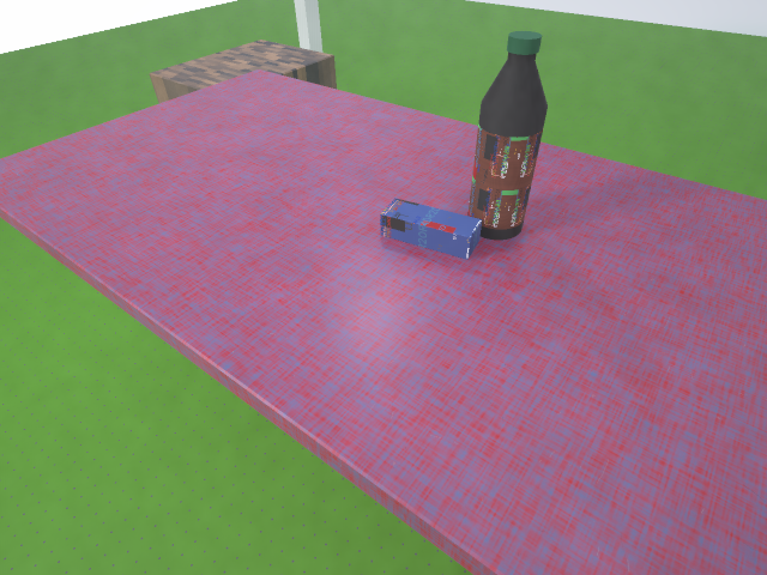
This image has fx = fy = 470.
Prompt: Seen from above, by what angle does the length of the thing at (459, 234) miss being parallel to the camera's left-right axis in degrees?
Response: 27

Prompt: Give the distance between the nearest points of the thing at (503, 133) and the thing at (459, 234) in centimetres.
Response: 1.0

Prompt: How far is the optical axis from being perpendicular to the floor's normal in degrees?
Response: 41

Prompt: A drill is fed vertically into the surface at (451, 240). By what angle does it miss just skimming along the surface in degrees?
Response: 1

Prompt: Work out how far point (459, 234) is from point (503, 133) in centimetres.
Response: 11.0

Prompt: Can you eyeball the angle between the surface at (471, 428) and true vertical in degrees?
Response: 90

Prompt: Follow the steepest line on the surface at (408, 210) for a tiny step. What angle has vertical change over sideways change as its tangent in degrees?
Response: 0

